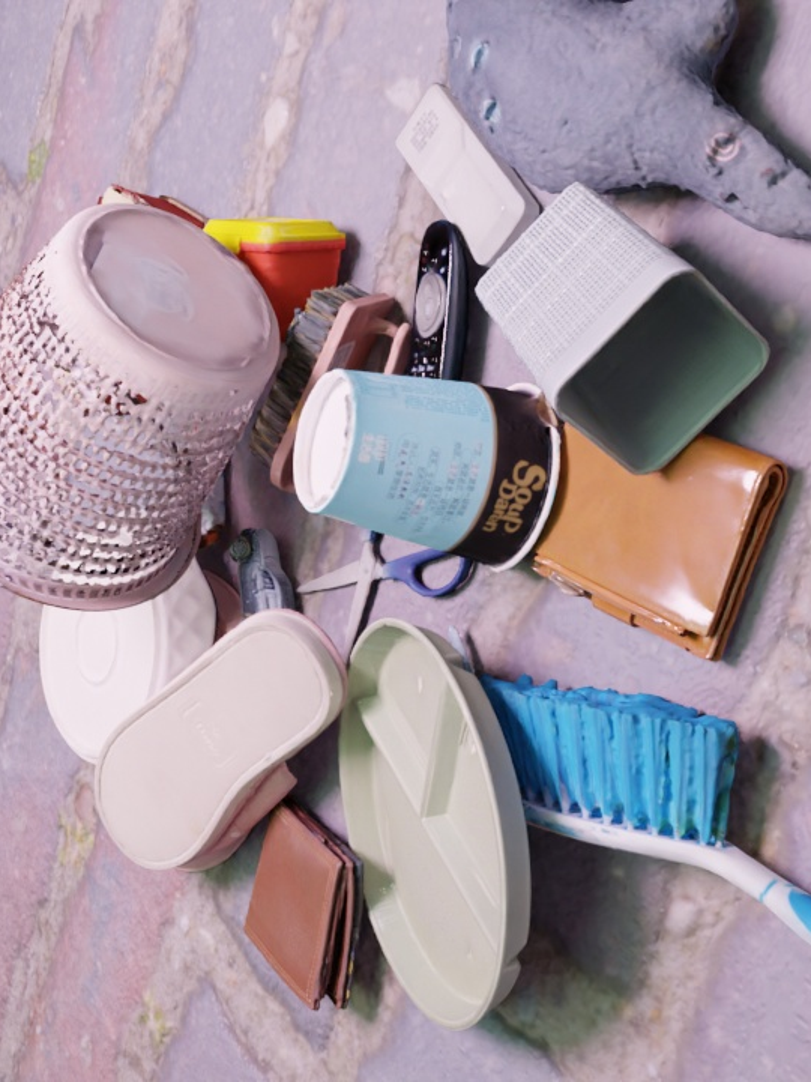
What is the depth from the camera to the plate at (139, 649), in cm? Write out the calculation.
Opposite edges: (41, 690), (216, 635)
Physical span parallel to the image plane ~ 13.8 cm
Span in pixels = sqrt((216 - 41)**2 + (690 - 635)**2) = 183 px
Focal length ~ 1380 px
Depth = focal length * physical span / span in pixels = 1380 * 13.8 / 183 = 104.1 cm
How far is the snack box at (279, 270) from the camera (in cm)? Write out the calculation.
Opposite edges: (208, 220), (287, 333)
Physical span parallel to the image plane ~ 9.3 cm
Span in pixels = sqrt((287 - 208)**2 + (333 - 220)**2) = 138 px
Depth = focal length * physical span / span in pixels = 1380 * 9.3 / 138 = 93.0 cm
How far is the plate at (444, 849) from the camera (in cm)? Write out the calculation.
Opposite edges: (400, 619), (467, 1028)
Physical span parallel to the image plane ~ 23.4 cm
Span in pixels = sqrt((467 - 400)**2 + (1028 - 619)**2) = 414 px
Depth = focal length * physical span / span in pixels = 1380 * 23.4 / 414 = 78.0 cm
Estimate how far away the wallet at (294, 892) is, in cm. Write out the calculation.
Opposite edges: (316, 818), (292, 991)
Physical span parallel to the image plane ~ 11.4 cm
Span in pixels = sqrt((316 - 292)**2 + (991 - 818)**2) = 175 px
Depth = focal length * physical span / span in pixels = 1380 * 11.4 / 175 = 89.9 cm
